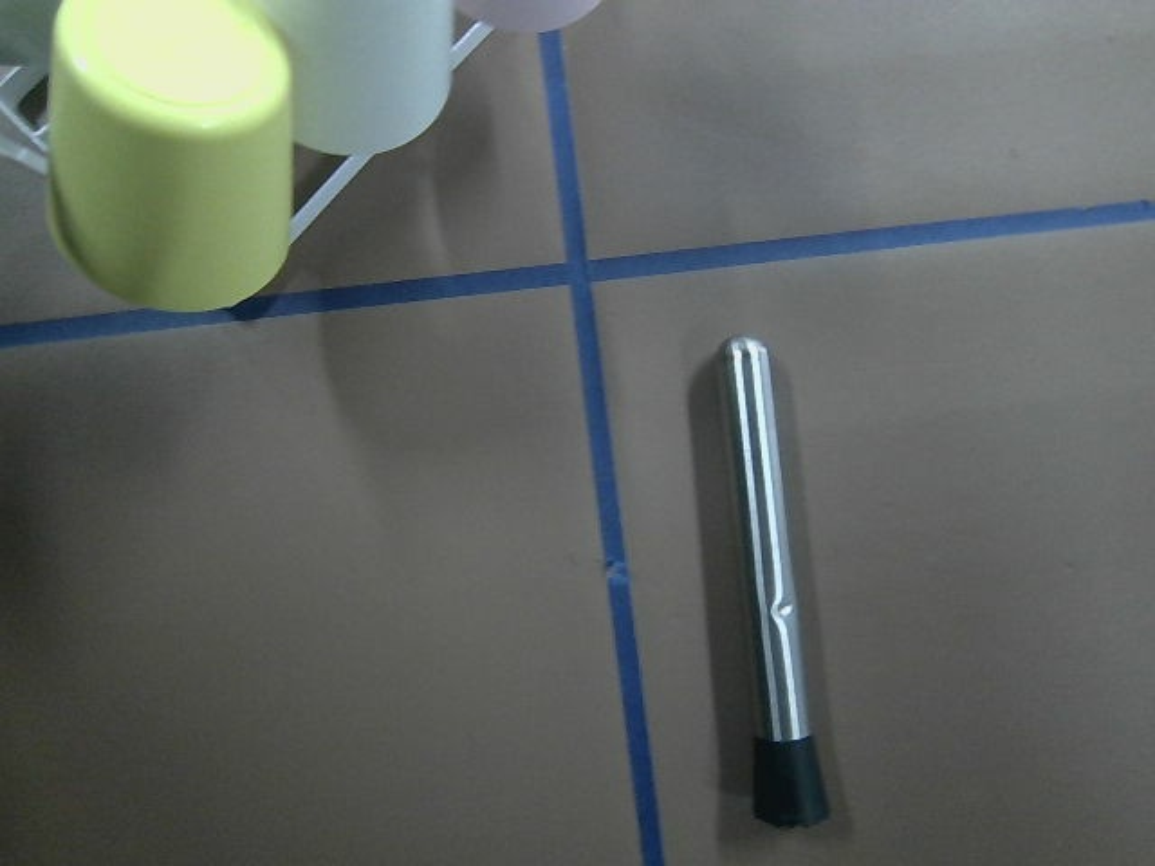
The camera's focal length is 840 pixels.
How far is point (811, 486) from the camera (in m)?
0.38
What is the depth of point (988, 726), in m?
0.38
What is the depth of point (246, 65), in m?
0.22
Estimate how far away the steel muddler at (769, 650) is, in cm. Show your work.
True size ≈ 20.9 cm
Edge pixels: (729, 340), (793, 827)
Apparent size = √((793 − 729)² + (827 − 340)²) = 491 px
Distance = focal length × true size ÷ apparent size = 840 × 20.9 ÷ 491 = 35.8 cm
